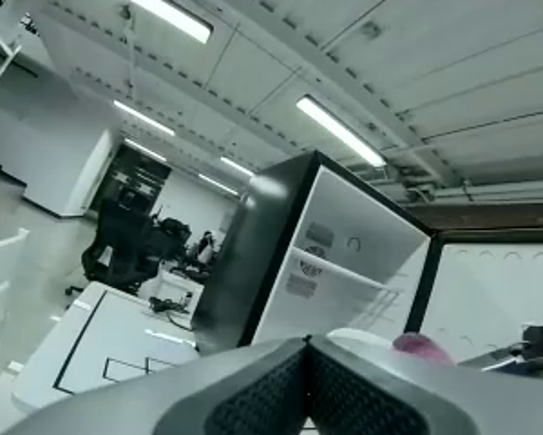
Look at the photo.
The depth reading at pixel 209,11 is 2.15 m.
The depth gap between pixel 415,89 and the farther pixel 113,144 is 2.64 m.
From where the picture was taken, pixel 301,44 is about 2.06 m away.
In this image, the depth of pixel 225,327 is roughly 0.51 m.
